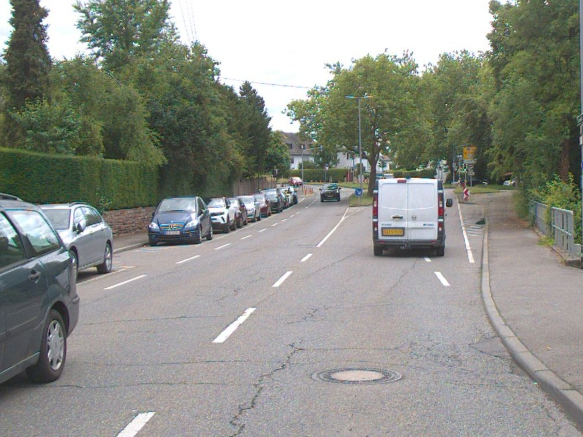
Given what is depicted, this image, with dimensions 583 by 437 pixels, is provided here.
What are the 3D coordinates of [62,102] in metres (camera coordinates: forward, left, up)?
(37.50, 8.98, 4.38)

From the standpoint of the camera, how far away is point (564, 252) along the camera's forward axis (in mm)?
21744

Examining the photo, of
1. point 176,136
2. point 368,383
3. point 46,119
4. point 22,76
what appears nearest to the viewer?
point 368,383

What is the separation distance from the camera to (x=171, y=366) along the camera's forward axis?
7.94 metres

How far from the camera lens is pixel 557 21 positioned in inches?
1584

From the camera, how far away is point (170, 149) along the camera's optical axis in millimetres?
42602

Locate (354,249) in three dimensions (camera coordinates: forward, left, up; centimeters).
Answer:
(2650, -181, -84)

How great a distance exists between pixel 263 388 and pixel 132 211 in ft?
104

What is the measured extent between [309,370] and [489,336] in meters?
2.97

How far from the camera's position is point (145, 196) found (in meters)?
40.4

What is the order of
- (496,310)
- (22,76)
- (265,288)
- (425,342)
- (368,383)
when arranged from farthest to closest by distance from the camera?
1. (22,76)
2. (265,288)
3. (496,310)
4. (425,342)
5. (368,383)

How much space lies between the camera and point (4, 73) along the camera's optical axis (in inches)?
1599

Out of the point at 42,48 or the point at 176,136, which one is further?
the point at 176,136

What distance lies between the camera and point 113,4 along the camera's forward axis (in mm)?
58691

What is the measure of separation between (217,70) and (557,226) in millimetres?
36011

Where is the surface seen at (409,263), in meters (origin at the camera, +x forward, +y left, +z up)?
(20.65, -2.62, -0.97)

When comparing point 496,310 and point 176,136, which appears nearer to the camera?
point 496,310

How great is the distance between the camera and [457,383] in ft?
24.3

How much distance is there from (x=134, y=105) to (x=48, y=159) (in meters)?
9.25

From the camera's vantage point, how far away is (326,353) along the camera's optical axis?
8950 millimetres

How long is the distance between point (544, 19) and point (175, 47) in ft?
82.3

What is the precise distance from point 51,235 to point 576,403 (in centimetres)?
464

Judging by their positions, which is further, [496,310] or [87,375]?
[496,310]
